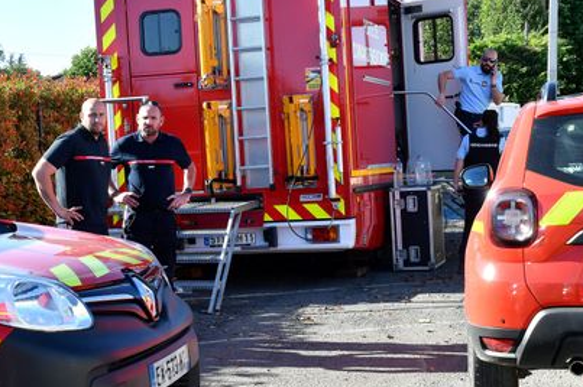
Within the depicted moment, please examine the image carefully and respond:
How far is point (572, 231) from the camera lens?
4250 millimetres

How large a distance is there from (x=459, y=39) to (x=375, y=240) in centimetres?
292

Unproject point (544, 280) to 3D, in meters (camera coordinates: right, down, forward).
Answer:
(1.09, 0.38, 4.25)

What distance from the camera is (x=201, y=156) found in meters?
9.28

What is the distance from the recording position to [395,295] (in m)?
8.76

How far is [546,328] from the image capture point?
4.19 meters

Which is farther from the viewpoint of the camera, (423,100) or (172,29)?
(423,100)

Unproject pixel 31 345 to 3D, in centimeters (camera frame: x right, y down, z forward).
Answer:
(-87, 51, 325)

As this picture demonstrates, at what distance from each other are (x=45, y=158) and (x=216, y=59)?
2.78m

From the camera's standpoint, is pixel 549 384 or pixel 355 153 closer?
pixel 549 384

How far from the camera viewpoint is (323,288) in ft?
31.0

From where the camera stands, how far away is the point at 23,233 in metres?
4.37

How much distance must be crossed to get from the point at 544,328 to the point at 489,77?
6.79 m

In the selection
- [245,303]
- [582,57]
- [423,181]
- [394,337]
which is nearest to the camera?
[394,337]

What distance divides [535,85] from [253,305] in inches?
1380

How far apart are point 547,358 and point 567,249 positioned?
1.57 feet

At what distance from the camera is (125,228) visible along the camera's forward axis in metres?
7.41

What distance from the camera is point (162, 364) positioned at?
3744 millimetres

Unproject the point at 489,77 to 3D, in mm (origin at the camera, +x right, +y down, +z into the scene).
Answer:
(2144, -1261, 10649)

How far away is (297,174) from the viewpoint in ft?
29.4

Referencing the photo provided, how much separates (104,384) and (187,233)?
5.62 metres

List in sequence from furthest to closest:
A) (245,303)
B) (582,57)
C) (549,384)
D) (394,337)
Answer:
(582,57)
(245,303)
(394,337)
(549,384)

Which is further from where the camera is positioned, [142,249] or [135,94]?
[135,94]
